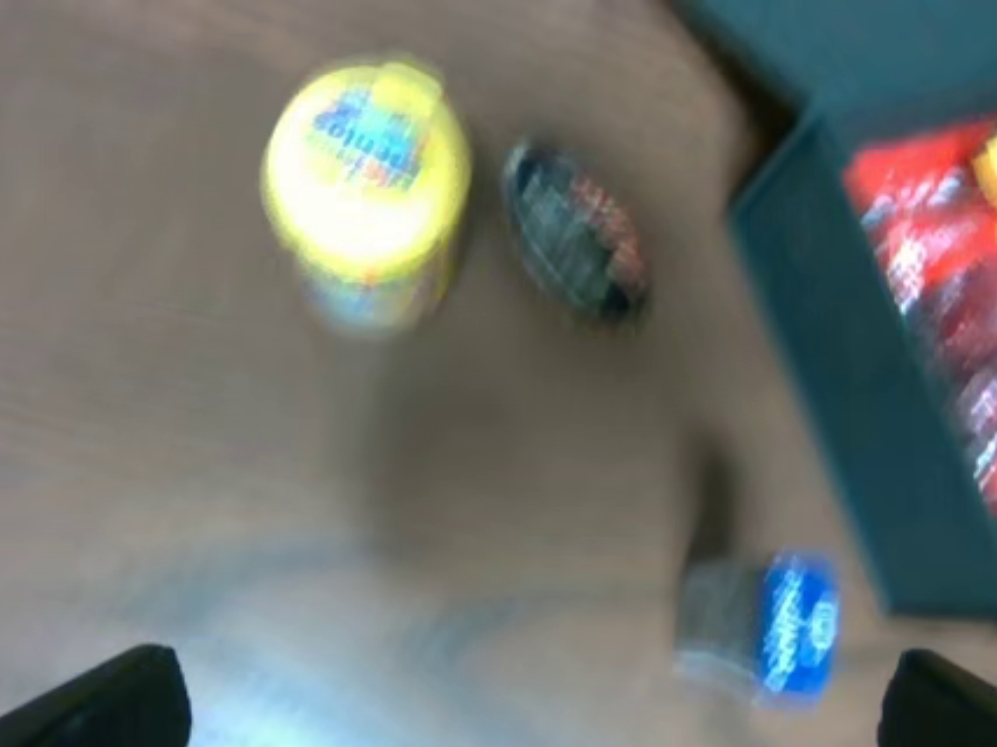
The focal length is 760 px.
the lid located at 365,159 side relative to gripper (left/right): Left
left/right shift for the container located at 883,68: 127 millimetres right
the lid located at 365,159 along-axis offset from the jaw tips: 148 millimetres
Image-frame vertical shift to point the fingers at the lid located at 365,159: Up
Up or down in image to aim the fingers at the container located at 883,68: Up
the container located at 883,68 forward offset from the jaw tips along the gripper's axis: 227 millimetres
